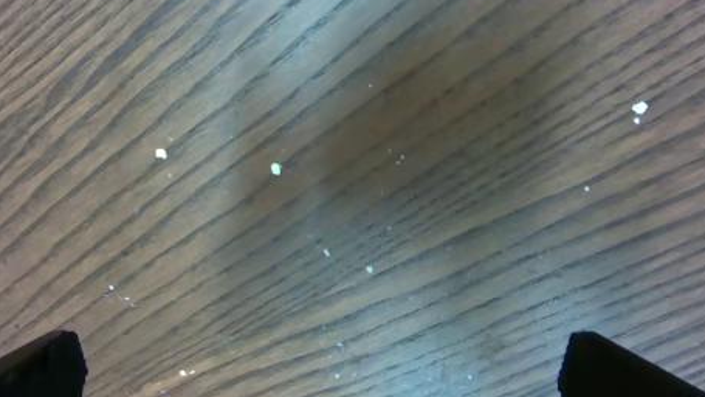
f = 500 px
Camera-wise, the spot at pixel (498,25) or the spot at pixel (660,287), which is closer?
the spot at pixel (498,25)

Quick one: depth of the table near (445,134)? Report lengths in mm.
~169 mm

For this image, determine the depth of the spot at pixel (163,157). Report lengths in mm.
~178 mm

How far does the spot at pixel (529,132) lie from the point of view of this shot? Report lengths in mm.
~167 mm

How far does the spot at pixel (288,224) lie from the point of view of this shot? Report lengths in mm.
~183 mm

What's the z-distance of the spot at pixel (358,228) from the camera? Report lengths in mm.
~182 mm

